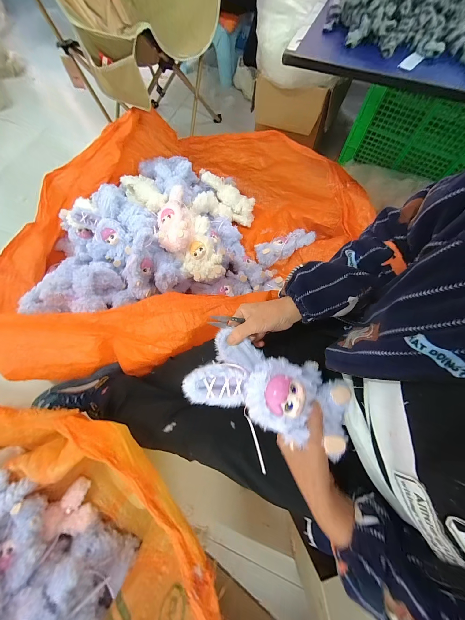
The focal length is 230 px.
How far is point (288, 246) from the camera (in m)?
0.820
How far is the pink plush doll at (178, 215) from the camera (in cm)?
74.1
